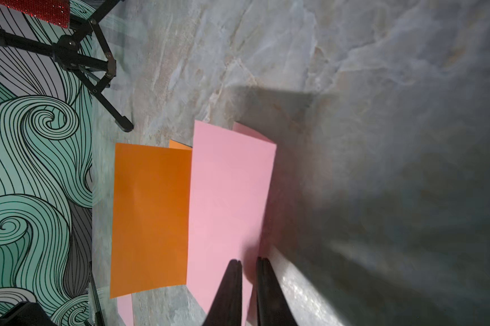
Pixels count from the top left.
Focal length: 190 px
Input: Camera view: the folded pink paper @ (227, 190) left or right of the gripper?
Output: My answer: left.
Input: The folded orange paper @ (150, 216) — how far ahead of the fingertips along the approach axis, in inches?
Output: The folded orange paper @ (150, 216) is 1.9 inches ahead.
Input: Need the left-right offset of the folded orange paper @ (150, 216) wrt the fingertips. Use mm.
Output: From here, 72 millimetres to the left.
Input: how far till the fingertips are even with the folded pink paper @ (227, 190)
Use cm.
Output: 3.7 centimetres in the pointing direction.
